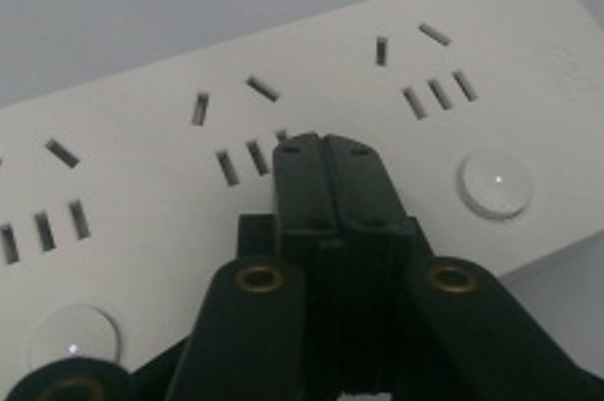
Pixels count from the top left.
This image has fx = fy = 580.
Rotate the picture so its left edge becomes the top. Is the power strip at <9, 241> now above or below the round button at <495, 177>?
Above
If you stood opposite the camera facing the lens, which side is the round button at <495, 177> on, right or left?
Left
Reading the picture as a north-up map, is the round button at <495, 177> further south than the power strip at <9, 241>?
No
